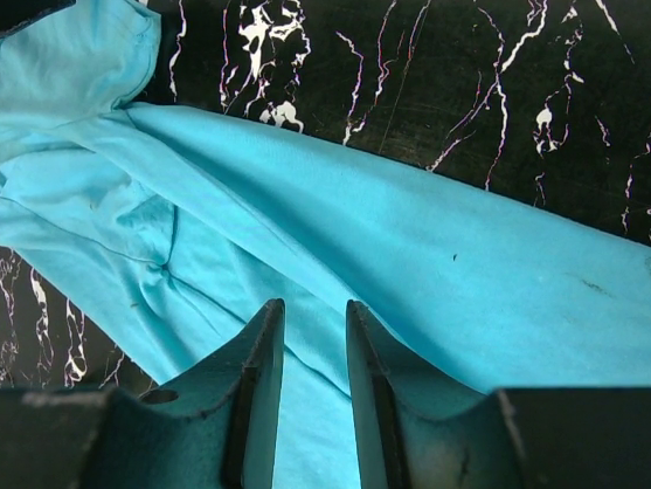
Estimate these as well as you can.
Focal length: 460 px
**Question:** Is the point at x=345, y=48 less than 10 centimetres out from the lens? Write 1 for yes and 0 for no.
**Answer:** 0

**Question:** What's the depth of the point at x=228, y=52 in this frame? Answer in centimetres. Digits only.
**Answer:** 27.5

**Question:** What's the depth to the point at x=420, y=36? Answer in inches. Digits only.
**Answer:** 8.7

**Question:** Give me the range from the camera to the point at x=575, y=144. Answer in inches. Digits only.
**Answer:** 7.7

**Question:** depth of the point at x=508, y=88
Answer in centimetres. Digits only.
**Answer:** 20.5

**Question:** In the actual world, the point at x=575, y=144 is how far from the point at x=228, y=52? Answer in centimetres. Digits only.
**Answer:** 19.7

